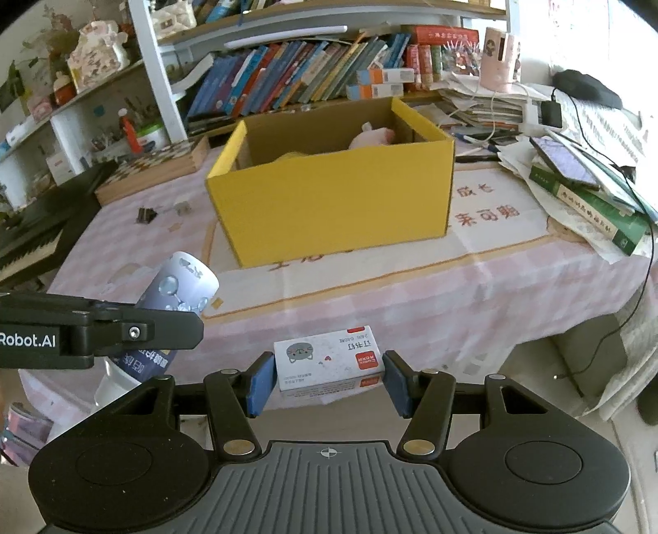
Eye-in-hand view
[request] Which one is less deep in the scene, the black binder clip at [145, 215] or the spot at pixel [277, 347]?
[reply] the spot at pixel [277, 347]
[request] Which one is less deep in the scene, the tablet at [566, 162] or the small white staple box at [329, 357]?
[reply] the small white staple box
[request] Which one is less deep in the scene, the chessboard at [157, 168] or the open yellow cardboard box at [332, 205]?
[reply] the open yellow cardboard box
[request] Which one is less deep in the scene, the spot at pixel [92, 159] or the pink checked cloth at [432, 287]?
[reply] the pink checked cloth at [432, 287]
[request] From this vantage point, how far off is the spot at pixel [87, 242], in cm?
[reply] roughly 47.5cm
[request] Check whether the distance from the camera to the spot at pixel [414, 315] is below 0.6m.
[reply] yes
